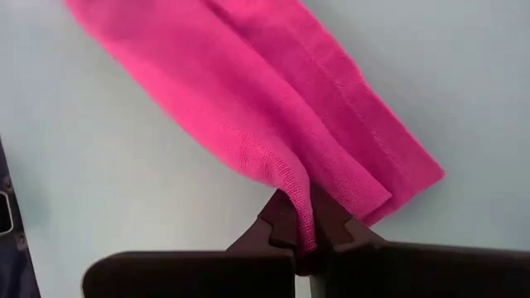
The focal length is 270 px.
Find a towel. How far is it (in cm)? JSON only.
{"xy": [273, 124], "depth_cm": 12.4}
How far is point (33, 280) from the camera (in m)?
0.30
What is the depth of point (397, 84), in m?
0.12
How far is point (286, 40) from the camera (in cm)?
13.8
